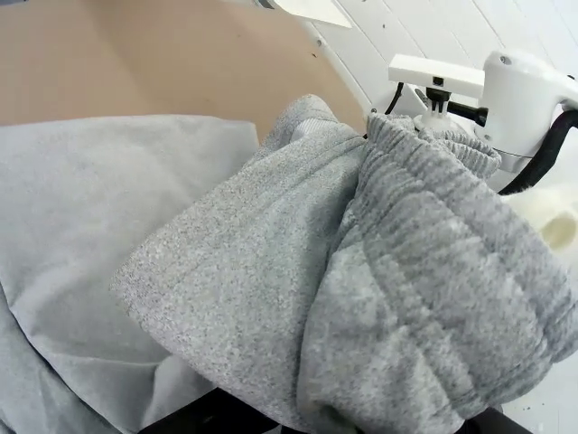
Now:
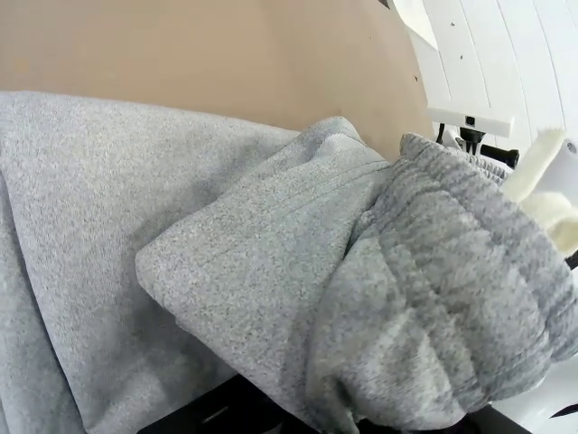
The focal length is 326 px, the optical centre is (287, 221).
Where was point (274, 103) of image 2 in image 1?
[138, 105]
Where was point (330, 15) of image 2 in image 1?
[187, 33]
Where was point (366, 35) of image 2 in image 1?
[234, 36]
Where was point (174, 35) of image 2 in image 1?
[57, 87]
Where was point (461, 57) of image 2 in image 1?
[384, 25]
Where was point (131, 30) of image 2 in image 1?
[30, 92]
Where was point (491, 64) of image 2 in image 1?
[414, 20]
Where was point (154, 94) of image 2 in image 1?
[49, 121]
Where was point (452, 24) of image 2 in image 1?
[364, 1]
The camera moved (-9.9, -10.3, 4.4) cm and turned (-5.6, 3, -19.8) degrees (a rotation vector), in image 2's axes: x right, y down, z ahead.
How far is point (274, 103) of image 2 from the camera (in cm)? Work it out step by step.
Match in image 1: (138, 105)
Lens distortion: too large to triangulate
Depth by eye: about 21.8 cm
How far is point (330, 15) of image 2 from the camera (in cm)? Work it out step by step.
Match in image 1: (187, 33)
Lens distortion: too large to triangulate
Depth by eye: about 29.8 cm
